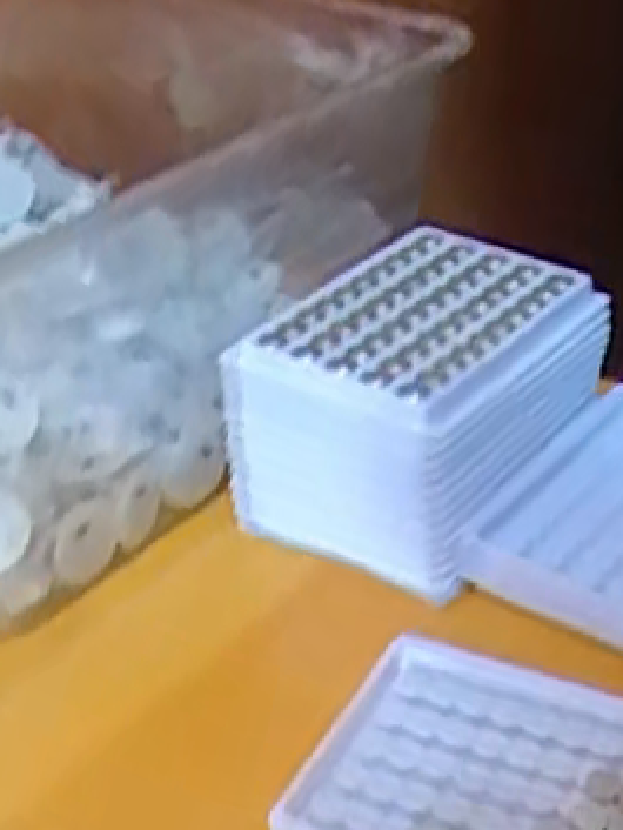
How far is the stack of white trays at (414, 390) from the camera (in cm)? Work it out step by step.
Opposite edges: (237, 341), (538, 453)
Actual size ≈ 12.3 cm
Size in pixels = √((538 − 237)² + (453 − 341)²) = 321 px
Focal length ≈ 1400 px
Distance from the camera = focal length × actual size / size in pixels = 1400 × 12.3 / 321 = 53.6 cm
